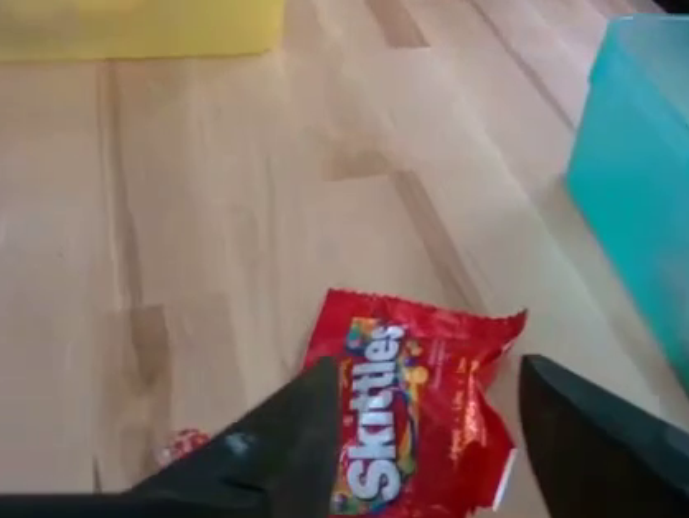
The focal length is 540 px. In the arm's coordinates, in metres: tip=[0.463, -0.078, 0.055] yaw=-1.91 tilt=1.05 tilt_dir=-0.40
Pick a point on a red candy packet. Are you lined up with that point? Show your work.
Red candy packet: pixel (426, 442)
Spot straight below the gripper: (414, 476)
Gap right in the picture ≈ 0.003 m
Gap up in the picture ≈ 0.009 m
Picture right, in the arm's axes = (cos(yaw), sin(yaw)) = (cos(-1.91), sin(-1.91)) = (-0.333, -0.943)
Picture up, in the arm's axes = (-sin(yaw), cos(yaw)) = (0.943, -0.333)
Move = gap right × picture right + gap up × picture up = 0.003 × (-0.333, -0.943) + 0.009 × (0.943, -0.333) = (0.007, -0.006) m
Target = tip + move = (0.463, -0.078) + (0.007, -0.006) = (0.470, -0.084) m
Length of the move = √(0.007² + (-0.006)²) = 0.009 m
Lined up (within 0.02 m)? 0.009 < 0.02, so yes
